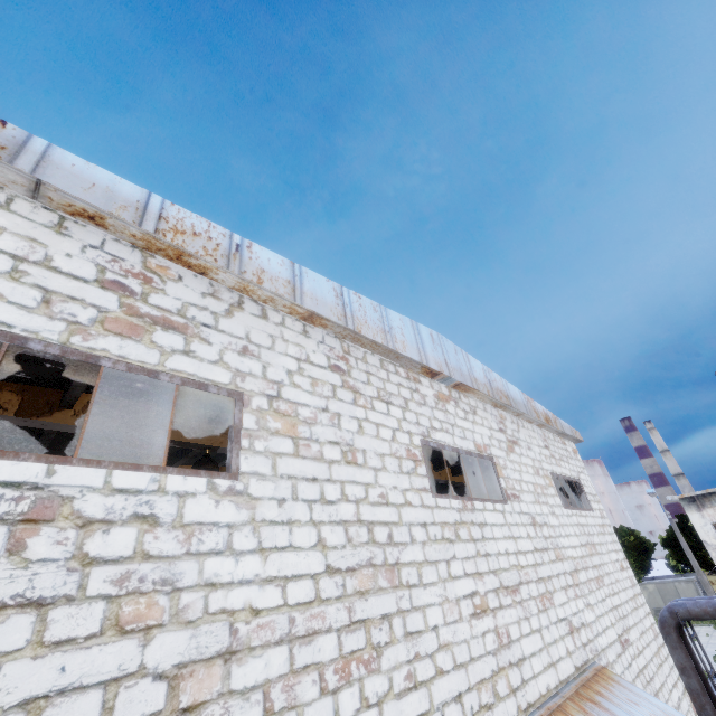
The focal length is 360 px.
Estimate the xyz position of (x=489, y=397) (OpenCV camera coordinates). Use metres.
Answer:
(3.44, 1.04, 9.36)

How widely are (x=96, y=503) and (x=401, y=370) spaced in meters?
5.38

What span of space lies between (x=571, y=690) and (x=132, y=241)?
964 centimetres

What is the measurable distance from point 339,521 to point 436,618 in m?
2.02

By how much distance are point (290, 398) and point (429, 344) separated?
13.8 feet

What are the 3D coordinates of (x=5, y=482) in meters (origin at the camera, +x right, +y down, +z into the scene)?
(-2.53, 0.89, 2.57)

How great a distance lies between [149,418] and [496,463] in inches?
312

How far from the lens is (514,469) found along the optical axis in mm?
8945

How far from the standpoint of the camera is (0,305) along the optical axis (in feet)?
9.95

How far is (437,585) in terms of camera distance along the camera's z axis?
204 inches

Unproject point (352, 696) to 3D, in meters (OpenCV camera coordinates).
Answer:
(-0.05, 3.40, 3.60)

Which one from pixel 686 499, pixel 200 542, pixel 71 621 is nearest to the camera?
pixel 71 621

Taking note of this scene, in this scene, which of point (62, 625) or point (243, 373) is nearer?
point (62, 625)

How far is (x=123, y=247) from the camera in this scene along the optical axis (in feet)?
13.5

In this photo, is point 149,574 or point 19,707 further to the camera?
point 149,574

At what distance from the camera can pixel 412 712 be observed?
156 inches

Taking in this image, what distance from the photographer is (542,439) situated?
457 inches

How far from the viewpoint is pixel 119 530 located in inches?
114

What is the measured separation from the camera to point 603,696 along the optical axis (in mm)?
6215

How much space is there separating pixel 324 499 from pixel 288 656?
154 centimetres

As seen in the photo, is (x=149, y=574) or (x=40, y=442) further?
(x=40, y=442)

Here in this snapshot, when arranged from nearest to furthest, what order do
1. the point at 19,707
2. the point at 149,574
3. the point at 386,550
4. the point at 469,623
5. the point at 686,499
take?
the point at 19,707
the point at 149,574
the point at 386,550
the point at 469,623
the point at 686,499

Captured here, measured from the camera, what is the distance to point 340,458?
4.98 meters
